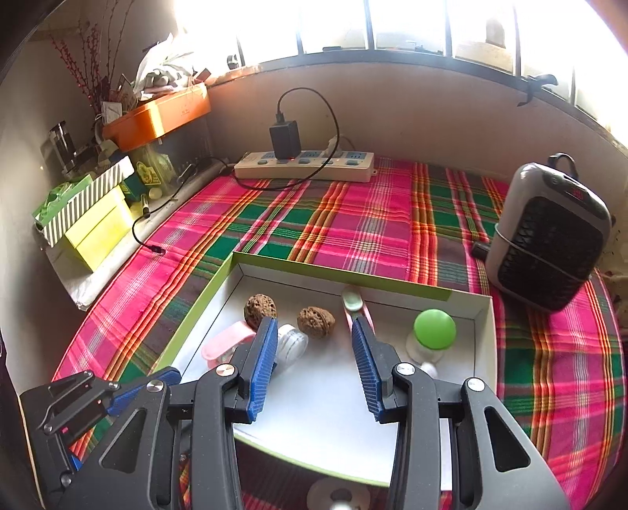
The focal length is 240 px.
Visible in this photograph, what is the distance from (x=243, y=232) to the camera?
12.24 inches

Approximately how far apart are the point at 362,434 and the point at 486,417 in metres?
0.113

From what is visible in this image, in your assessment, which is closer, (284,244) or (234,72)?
(284,244)

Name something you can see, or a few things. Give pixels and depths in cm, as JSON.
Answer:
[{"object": "plaid cloth", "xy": [373, 227], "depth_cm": 28.4}, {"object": "green-capped bottle", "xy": [433, 329], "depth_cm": 15.3}, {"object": "green-rimmed box", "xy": [353, 274], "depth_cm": 19.5}]

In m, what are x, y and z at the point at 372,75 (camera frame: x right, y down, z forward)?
(0.107, -0.335, 0.325)

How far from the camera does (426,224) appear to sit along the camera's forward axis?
0.926 feet

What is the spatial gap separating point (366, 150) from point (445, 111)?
181 millimetres

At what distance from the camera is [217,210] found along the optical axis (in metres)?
0.364

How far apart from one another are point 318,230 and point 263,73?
380mm

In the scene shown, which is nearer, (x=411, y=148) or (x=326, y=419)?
(x=326, y=419)

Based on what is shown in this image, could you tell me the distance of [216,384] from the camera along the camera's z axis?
0.070 metres

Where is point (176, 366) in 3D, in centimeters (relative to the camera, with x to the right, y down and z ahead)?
(-11.6, 8.8, 16.9)

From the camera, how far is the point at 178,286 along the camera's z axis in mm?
259

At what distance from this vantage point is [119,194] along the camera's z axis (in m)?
0.344

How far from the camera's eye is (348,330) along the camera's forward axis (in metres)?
0.196

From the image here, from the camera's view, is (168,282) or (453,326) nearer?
(453,326)

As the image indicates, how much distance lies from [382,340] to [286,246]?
0.496 feet

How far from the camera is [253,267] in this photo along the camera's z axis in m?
0.237
